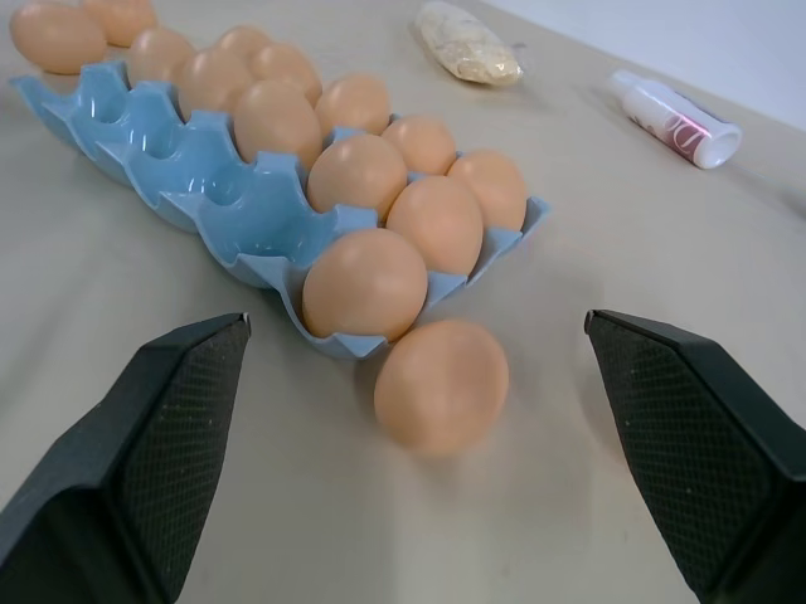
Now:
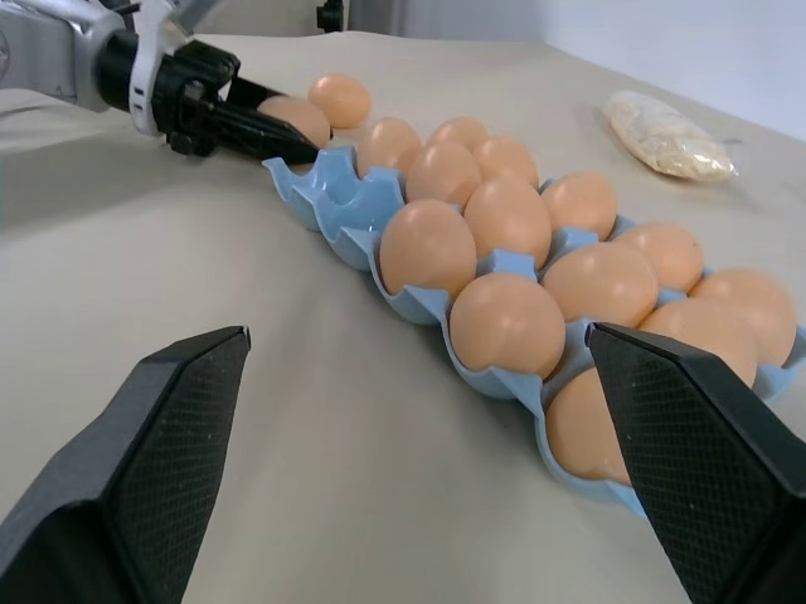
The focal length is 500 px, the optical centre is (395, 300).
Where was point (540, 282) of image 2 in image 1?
[308, 179]
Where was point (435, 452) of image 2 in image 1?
hidden
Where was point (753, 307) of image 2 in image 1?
[490, 182]
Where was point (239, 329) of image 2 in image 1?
on the gripper
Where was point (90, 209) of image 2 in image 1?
out of view
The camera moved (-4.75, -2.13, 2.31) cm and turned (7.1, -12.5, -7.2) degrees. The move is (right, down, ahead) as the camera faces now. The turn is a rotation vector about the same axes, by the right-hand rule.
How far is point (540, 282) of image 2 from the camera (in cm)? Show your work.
Match in image 1: (308, 179)
Lens distortion: small
Corrected for the turn = (308, 179) rotated by (-7.1, 12.5, 7.2) degrees = (430, 241)
Parallax in x = 430 - 540 = -110 px
Pixels from centre = 430 - 395 = 35 px
Depth = (focal length * move right - pixels from centre * move ahead) / parallax = (500 * (-4.75) - 35 * 2.31) / (-110) = (-2375 - 80.85) / (-110) = -2455.85 / (-110) = 22.3 cm
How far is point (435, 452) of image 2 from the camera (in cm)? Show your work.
Match in image 1: hidden, so can't triangulate
Depth by eye ≈ 17.7 cm
